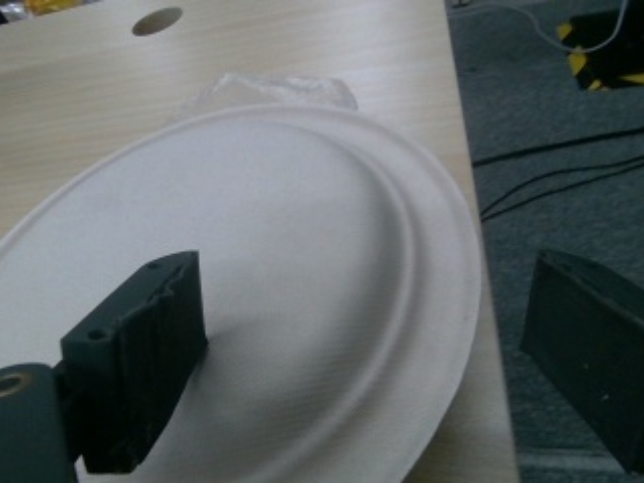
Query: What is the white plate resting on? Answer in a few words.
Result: On the wooden table
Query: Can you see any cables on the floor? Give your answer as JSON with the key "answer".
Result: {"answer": "yes"}
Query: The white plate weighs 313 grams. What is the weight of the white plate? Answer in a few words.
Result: 313 grams
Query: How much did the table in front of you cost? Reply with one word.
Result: Unknown
Query: Give me the range from the camera to the plate @ (250, 250). Give it in inches. Answer in a sentence.
Result: The plate @ (250, 250) sits about 5.1 in away.
